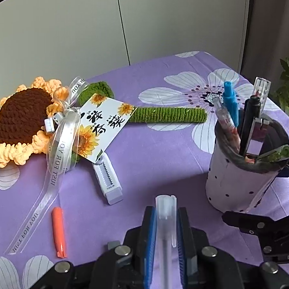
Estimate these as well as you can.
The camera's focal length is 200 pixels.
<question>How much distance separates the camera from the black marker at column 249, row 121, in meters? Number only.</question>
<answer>0.127</answer>
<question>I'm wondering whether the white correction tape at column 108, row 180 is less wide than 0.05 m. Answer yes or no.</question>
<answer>Yes</answer>
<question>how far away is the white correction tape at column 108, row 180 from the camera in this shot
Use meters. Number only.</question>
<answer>0.238</answer>
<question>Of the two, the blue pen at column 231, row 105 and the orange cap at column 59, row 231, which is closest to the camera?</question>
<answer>blue pen</answer>
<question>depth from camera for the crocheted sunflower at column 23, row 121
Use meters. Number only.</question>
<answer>0.251</answer>
